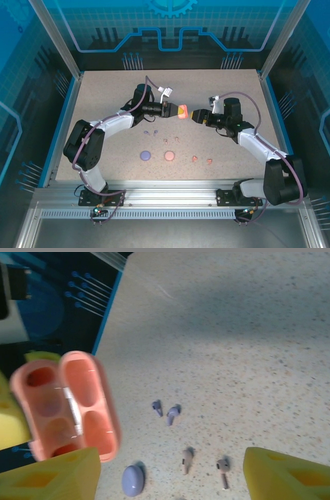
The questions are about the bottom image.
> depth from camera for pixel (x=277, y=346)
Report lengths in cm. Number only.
24.1
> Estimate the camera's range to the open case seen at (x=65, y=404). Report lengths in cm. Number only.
11.4
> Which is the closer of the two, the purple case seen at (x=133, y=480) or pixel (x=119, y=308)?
purple case seen at (x=133, y=480)
